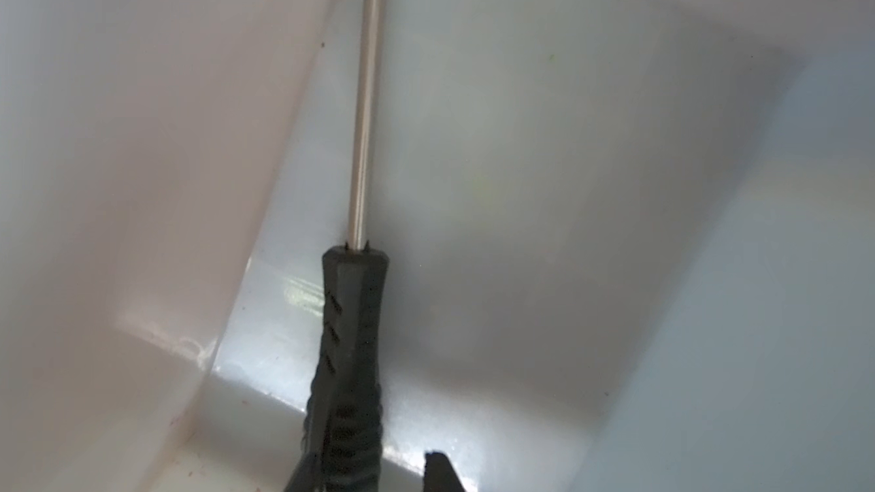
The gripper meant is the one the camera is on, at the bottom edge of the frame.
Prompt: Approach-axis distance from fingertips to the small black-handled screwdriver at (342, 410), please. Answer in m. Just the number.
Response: 0.010

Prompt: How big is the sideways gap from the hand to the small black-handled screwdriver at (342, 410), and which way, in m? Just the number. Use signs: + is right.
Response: -0.009

